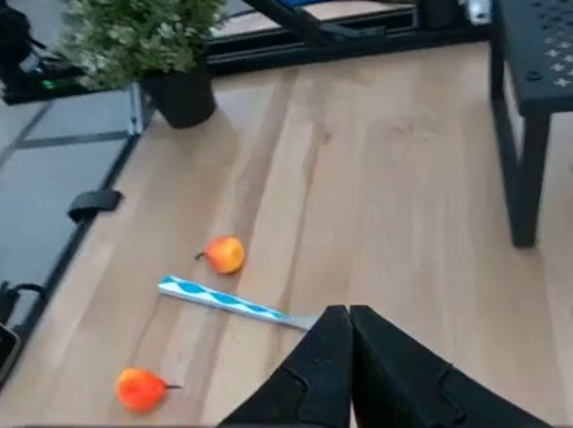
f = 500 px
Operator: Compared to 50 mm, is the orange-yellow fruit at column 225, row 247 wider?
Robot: Nope.
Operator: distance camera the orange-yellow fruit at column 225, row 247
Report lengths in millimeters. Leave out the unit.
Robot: 414
